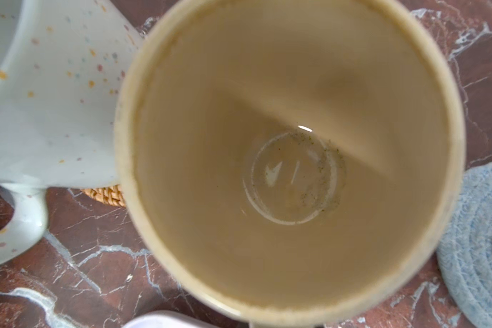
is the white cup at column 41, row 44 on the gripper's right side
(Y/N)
N
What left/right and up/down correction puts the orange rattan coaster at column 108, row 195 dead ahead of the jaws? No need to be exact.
Correction is 11 centimeters left and 1 centimeter up.
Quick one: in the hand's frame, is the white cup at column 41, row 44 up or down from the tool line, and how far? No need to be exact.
A correction of 9 centimeters up.
